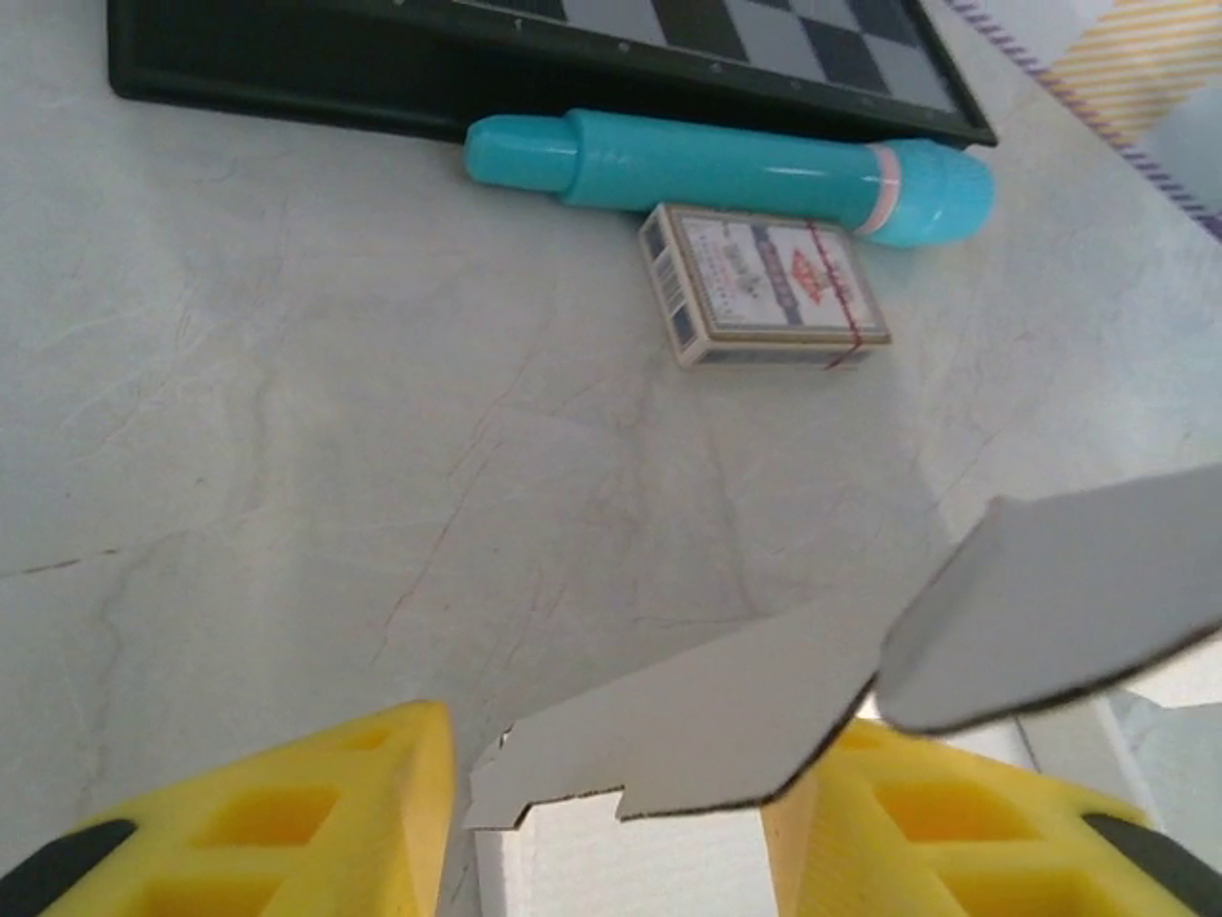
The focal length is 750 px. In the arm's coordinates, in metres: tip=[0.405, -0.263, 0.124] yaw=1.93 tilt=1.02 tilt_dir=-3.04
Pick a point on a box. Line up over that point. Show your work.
Box: pixel (757, 291)
Where the gripper would land: (438, 811)
Offset right in the image ≈ 0.094 m
Offset up in the image ≈ 0.172 m
Image right, in the arm's axes = (cos(yaw), sin(yaw)) = (cos(1.93), sin(1.93)) = (-0.352, 0.936)
Image up, in the arm's axes = (-sin(yaw), cos(yaw)) = (-0.936, -0.352)
Move = offset right · image right + offset up · image up = 0.094 · (-0.352, 0.936) + 0.172 · (-0.936, -0.352) = (-0.194, 0.027) m
Goal = tip + move = (0.405, -0.263) + (-0.194, 0.027) = (0.211, -0.236) m
Length of the move = √((-0.194)² + 0.027²) = 0.196 m
Lined up to begin with (within 0.02 m)? 0.196 ≥ 0.02, so no
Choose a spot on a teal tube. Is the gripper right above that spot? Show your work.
Teal tube: pixel (909, 191)
Where the gripper would land: (438, 811)
Offset right in the image ≈ 0.166 m
Offset up in the image ≈ 0.235 m
Image right, in the arm's axes = (cos(yaw), sin(yaw)) = (cos(1.93), sin(1.93)) = (-0.352, 0.936)
Image up, in the arm's axes = (-sin(yaw), cos(yaw)) = (-0.936, -0.352)
Move = offset right · image right + offset up · image up = 0.166 · (-0.352, 0.936) + 0.235 · (-0.936, -0.352) = (-0.278, 0.073) m
Goal = tip + move = (0.405, -0.263) + (-0.278, 0.073) = (0.127, -0.190) m
Length of the move = √((-0.278)² + 0.073²) = 0.287 m
Lined up (within 0.02 m)? 0.287 ≥ 0.02, so no
